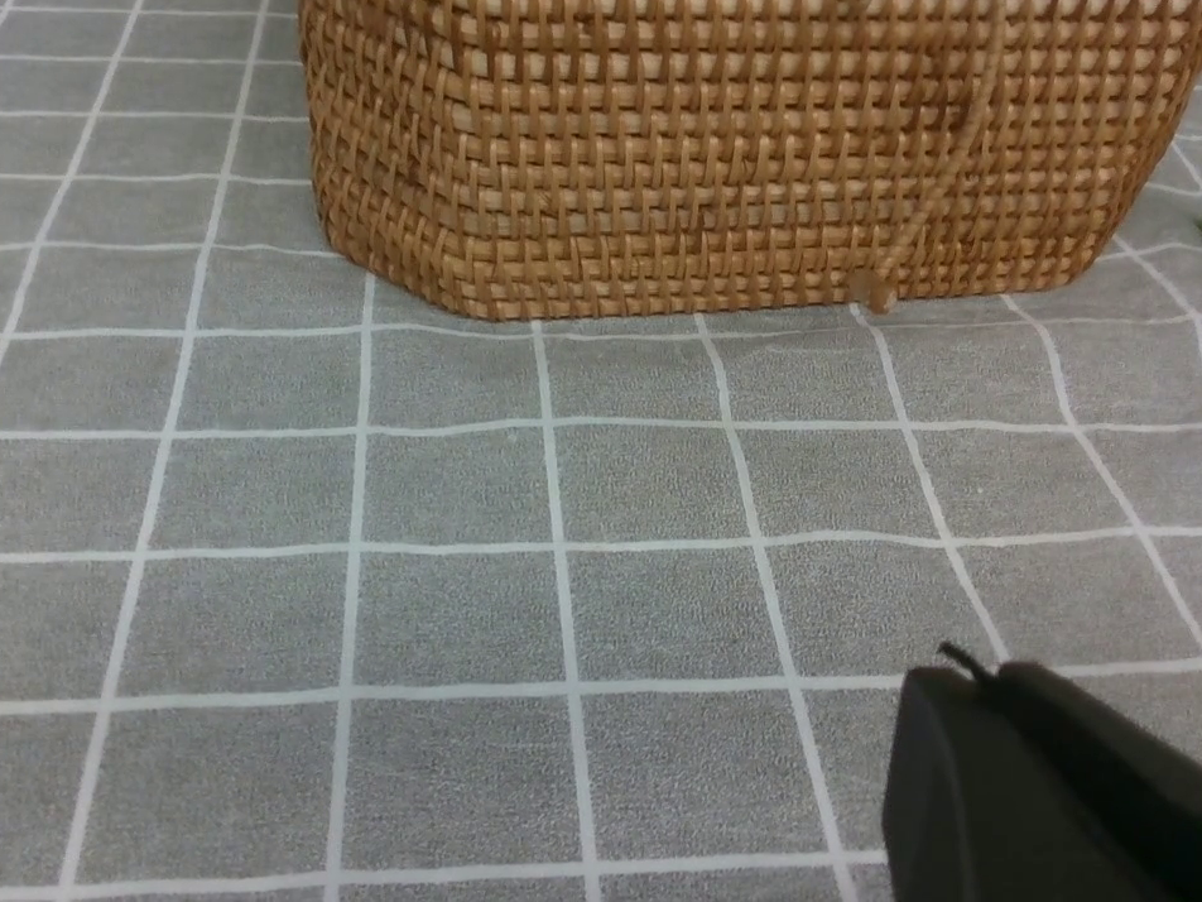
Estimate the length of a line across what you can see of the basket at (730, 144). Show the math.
True span: about 24.5 cm
Edges: (312, 156), (1160, 156)
Apparent span = 1160 - 312 = 848 px
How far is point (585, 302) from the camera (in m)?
0.33
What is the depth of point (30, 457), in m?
0.28
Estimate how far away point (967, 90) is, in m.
0.30
